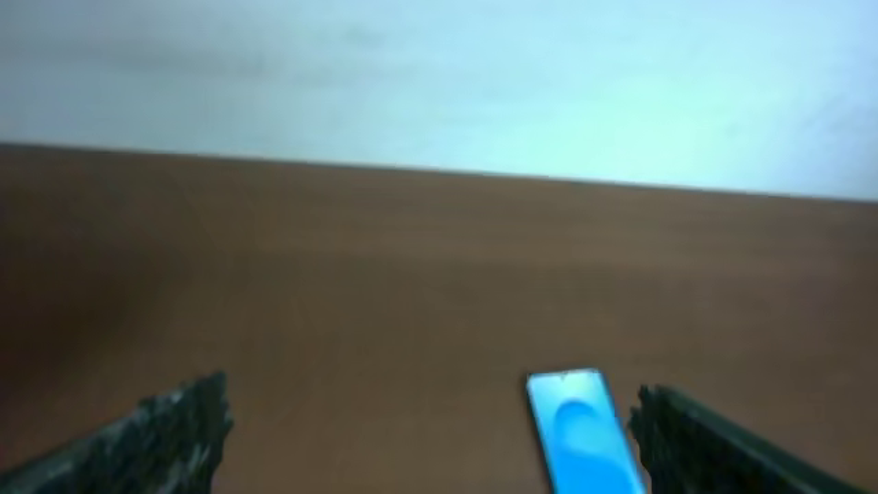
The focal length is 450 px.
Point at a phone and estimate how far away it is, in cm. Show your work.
Pixel: (583, 428)
Endpoints: (540, 446), (620, 425)
Apparent size = √((620 − 540)² + (446 − 425)²) = 83 px
Physical size ≈ 7.6 cm
Distance = focal length × physical size ÷ apparent size = 450 × 7.6 ÷ 83 = 41.2 cm
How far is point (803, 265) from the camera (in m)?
0.552
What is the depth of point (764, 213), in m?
0.608
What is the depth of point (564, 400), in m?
0.403
